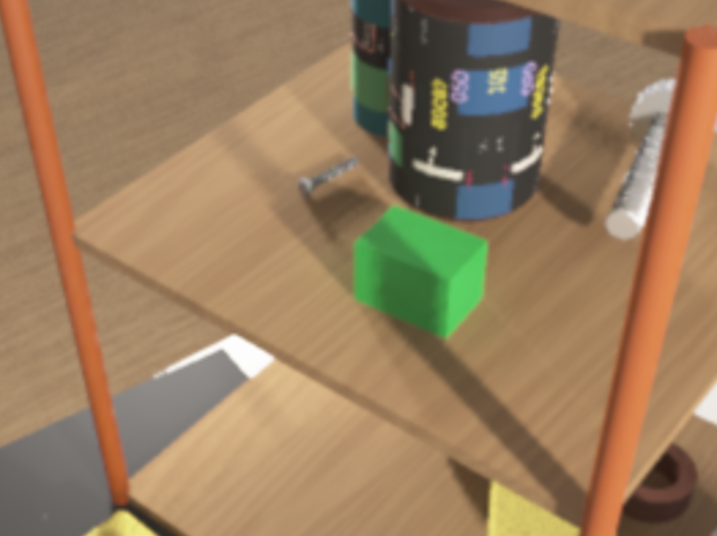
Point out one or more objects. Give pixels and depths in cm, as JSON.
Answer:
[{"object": "block", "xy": [420, 269], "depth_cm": 47.9}, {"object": "can", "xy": [466, 99], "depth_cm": 50.9}]

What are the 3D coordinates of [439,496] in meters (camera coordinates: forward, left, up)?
(0.673, -0.047, -0.134)

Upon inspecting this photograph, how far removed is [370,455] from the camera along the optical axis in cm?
69.7

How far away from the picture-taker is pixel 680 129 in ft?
0.999

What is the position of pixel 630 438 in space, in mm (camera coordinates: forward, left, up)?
(379, -89, -56)

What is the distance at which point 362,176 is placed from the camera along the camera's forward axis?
58.5 centimetres

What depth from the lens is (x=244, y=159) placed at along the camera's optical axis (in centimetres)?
59.7

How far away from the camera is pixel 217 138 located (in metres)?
0.612

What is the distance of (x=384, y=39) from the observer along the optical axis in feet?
1.891

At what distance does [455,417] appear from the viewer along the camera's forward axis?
45.8 cm

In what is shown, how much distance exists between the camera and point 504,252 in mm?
538
